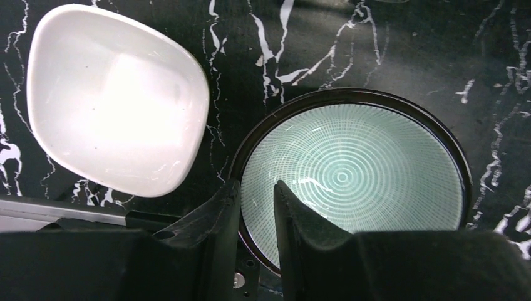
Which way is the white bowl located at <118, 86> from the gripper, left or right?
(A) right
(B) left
B
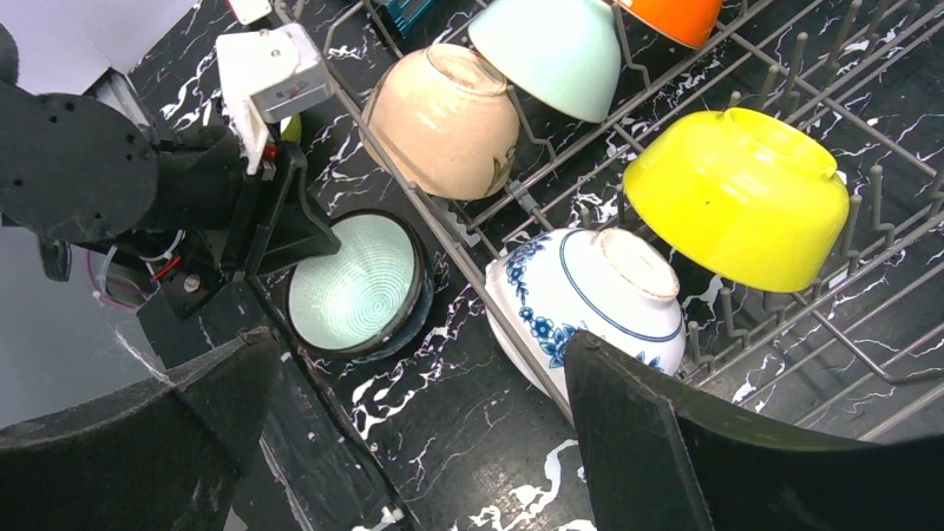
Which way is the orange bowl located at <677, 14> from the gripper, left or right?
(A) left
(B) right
B
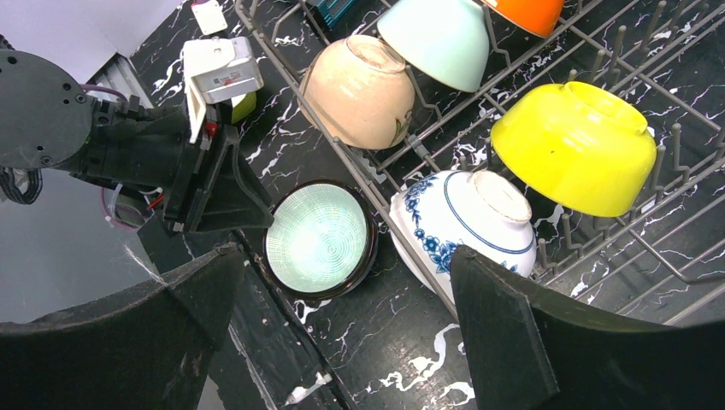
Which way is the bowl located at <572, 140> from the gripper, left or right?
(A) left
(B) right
B
